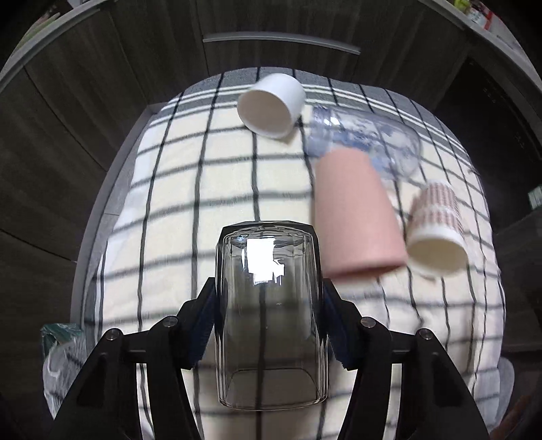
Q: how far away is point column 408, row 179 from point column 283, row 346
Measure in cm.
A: I get 25.8 cm.
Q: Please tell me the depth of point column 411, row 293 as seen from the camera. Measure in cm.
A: The depth is 17.7 cm.
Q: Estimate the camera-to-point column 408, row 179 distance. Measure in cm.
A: Estimated at 22.6 cm.
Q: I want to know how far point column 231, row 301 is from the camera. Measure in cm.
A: Point column 231, row 301 sits about 8.8 cm away.
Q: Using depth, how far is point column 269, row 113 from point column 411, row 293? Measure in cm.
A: Close to 24.8 cm.
